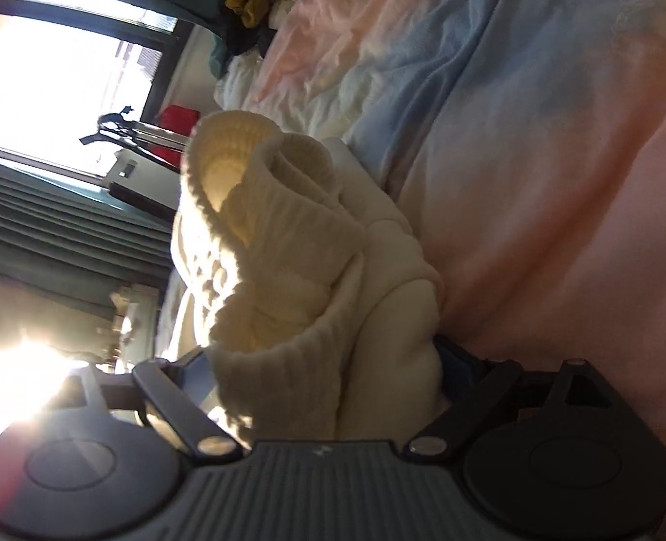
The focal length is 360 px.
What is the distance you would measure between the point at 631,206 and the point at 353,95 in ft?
0.81

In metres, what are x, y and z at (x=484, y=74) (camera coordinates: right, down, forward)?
(0.082, -0.104, 0.161)

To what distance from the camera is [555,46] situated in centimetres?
12.6

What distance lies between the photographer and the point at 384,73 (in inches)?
9.84

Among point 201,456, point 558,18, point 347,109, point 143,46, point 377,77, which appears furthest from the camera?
point 143,46

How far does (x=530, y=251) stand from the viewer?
12.5 cm

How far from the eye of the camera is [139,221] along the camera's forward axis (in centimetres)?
164.4

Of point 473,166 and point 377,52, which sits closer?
point 473,166

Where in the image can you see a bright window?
[51, 76]

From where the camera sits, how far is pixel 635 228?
9.0 cm

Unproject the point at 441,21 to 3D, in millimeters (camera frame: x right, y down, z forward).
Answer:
(78, -175, 204)

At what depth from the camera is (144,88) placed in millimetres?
1445

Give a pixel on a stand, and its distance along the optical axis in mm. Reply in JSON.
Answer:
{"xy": [157, 136], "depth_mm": 1213}

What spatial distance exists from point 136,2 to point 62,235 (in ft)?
4.17

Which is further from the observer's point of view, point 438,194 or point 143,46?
point 143,46

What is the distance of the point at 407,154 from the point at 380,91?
3.08 inches

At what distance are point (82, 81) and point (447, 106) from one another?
193.0 centimetres

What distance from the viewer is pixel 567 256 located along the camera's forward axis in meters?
0.11

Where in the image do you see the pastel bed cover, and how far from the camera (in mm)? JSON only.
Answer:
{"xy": [561, 149], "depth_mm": 120}

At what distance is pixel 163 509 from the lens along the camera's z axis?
0.136ft
